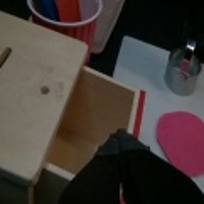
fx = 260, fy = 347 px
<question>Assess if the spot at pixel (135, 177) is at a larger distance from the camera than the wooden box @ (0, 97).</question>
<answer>No.</answer>
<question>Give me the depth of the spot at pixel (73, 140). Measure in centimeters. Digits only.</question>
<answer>34.7</answer>
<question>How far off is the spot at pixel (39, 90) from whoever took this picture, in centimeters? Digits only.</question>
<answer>24.8</answer>
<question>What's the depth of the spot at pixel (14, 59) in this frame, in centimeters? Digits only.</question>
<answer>26.7</answer>
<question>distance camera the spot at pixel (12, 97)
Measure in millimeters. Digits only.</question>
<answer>238</answer>
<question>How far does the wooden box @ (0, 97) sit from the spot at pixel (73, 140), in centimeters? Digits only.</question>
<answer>13.0</answer>
